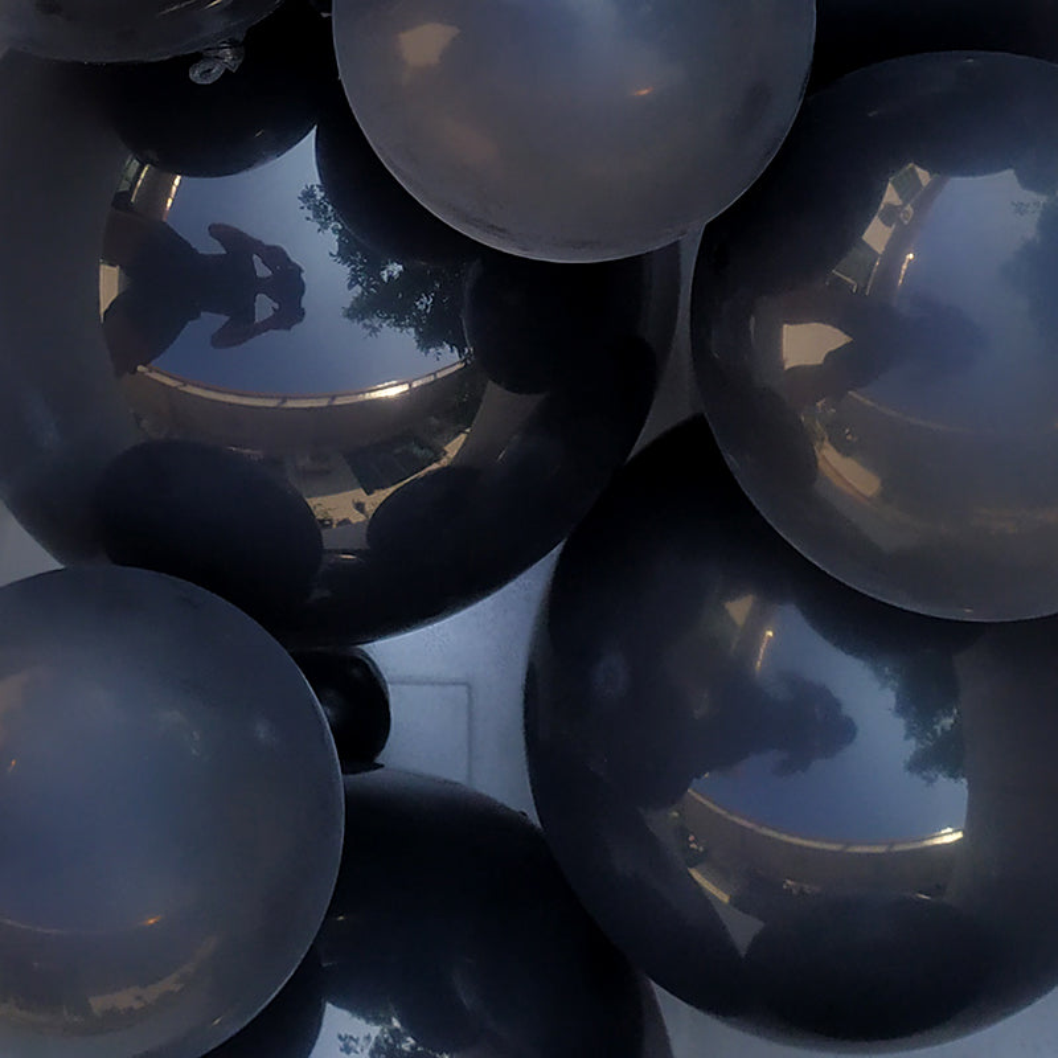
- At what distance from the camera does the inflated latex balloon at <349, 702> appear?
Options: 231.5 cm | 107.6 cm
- 107.6 cm
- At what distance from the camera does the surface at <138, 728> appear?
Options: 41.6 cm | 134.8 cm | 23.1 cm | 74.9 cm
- 74.9 cm
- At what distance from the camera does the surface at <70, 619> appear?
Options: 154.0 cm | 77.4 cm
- 77.4 cm
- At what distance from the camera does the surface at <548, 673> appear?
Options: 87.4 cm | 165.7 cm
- 87.4 cm
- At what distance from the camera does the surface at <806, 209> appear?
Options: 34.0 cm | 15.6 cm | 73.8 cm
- 73.8 cm
